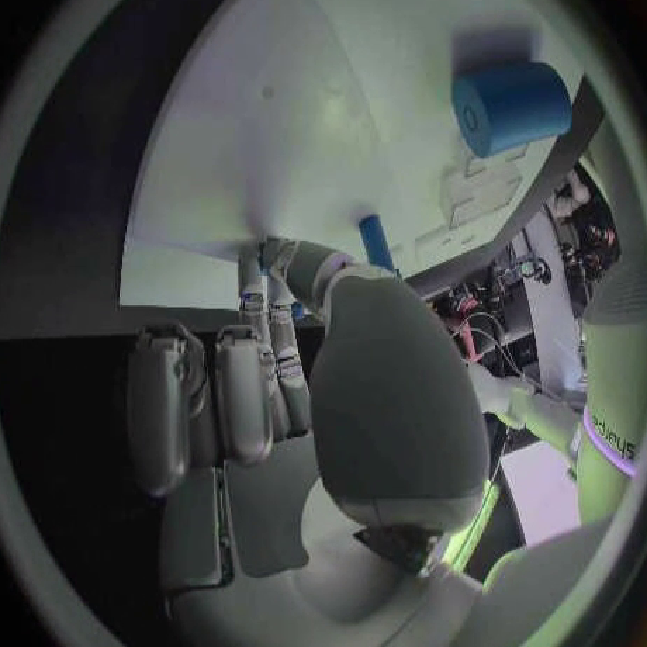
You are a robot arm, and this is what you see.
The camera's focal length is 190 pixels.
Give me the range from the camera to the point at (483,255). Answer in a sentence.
The estimated depth of the point at (483,255) from the camera is 35.1 cm.
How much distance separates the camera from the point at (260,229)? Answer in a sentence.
The z-distance from the camera to the point at (260,229) is 10.8 cm.
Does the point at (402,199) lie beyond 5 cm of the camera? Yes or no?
yes
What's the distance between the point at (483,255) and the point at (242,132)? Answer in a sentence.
Measured point to point, the point at (483,255) and the point at (242,132) are 51.8 cm apart.
